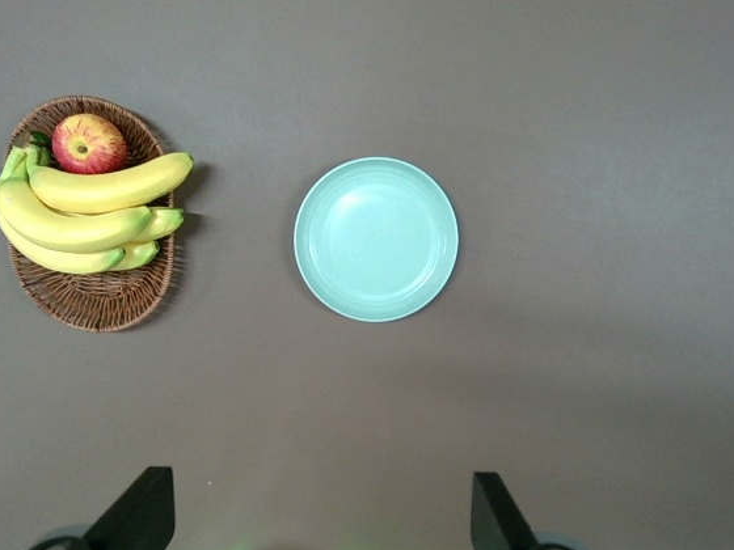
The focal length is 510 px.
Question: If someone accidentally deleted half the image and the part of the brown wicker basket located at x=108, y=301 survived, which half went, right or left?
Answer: right

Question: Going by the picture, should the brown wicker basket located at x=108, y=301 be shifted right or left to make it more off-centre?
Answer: left

